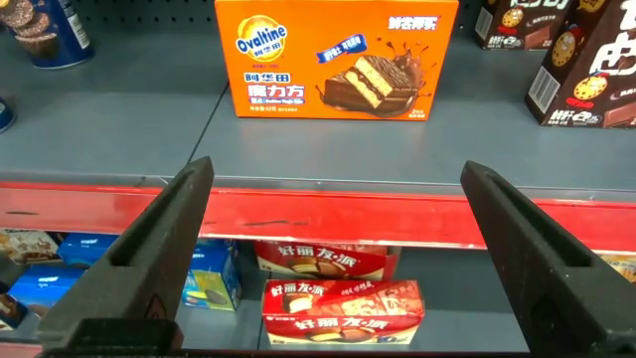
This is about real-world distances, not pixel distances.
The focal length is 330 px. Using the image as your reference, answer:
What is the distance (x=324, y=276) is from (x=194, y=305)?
23.1cm

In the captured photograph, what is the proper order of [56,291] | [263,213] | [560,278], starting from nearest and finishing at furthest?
[560,278]
[263,213]
[56,291]

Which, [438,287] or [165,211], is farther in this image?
[438,287]

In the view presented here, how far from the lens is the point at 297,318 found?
485 mm

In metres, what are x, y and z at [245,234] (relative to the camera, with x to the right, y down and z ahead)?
(-0.056, 0.044, 0.257)

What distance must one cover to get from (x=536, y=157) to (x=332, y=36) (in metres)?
0.195

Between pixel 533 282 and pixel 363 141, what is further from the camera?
pixel 363 141

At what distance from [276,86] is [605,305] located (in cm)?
26.1

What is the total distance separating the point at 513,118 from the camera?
0.305 m

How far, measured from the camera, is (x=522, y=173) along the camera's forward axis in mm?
254

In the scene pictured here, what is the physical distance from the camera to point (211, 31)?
0.446m

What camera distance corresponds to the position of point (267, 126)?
0.291 meters

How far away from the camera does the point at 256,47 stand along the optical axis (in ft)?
0.877

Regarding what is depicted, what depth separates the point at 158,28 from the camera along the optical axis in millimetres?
451

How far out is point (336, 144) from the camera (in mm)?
274

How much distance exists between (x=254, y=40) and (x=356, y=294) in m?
0.394

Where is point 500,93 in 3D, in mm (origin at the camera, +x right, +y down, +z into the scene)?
(192, -88, 338)
